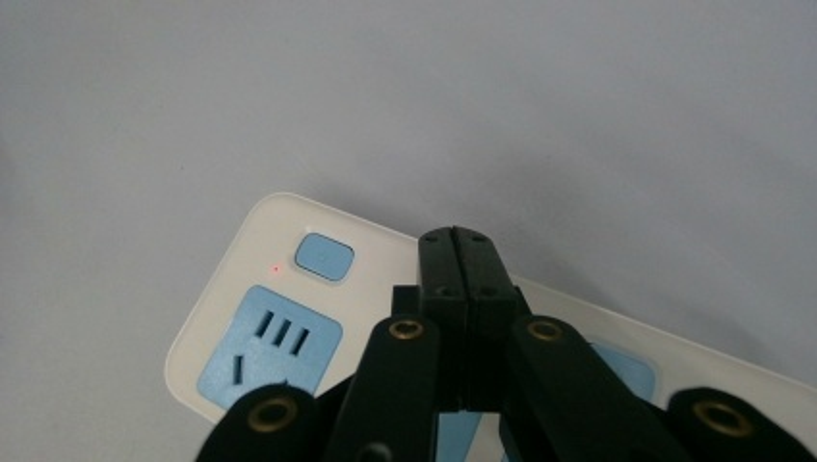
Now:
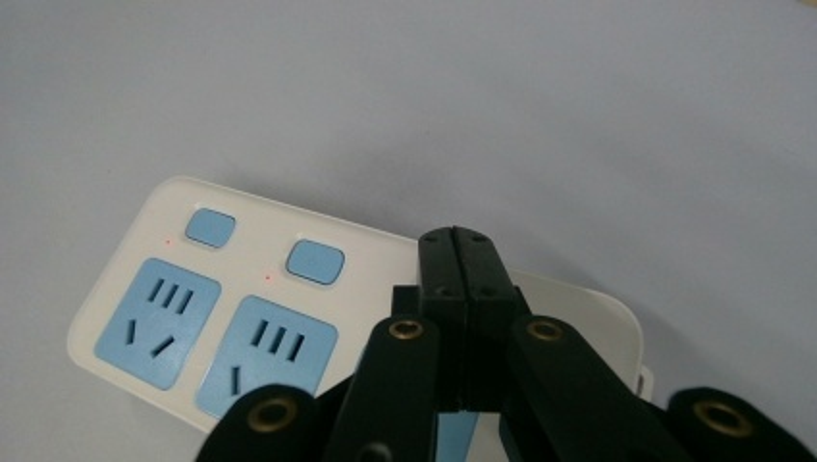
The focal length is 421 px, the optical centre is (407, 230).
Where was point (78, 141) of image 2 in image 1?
[147, 132]
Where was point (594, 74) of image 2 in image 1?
[744, 108]
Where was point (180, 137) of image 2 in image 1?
[262, 138]
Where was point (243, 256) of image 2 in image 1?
[366, 296]
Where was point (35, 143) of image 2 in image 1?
[101, 130]
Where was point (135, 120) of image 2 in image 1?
[211, 114]
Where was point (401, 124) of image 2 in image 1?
[518, 146]
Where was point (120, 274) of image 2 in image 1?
[221, 300]
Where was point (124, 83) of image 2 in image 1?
[196, 71]
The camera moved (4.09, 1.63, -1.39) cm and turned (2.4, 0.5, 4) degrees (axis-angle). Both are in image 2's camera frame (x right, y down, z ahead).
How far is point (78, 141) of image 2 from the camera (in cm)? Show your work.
In image 1: (147, 132)
Lens distortion: small
Corrected for the turn = (147, 132) rotated by (-2.4, -0.5, -4) degrees = (138, 168)
Disparity in x = 138 - 78 = 60 px
Pixels from centre = 138 - 407 = -269 px
Depth = (focal length * move right - pixels from centre * move ahead) / disparity = (421 * 4.09 - (-269) * (-1.39)) / 60 = (1721.89 - 373.91) / 60 = 1347.98 / 60 = 22.5 cm
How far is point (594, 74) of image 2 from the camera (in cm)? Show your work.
In image 1: (744, 108)
Lens distortion: small
Corrected for the turn = (744, 108) rotated by (-2.4, -0.5, -4) degrees = (725, 105)
Disparity in x = 725 - 594 = 131 px
Pixels from centre = 725 - 407 = 318 px
Depth = (focal length * move right - pixels from centre * move ahead) / disparity = (421 * 4.09 - 318 * (-1.39)) / 131 = (1721.89 - (-442.02)) / 131 = 2163.91 / 131 = 16.5 cm
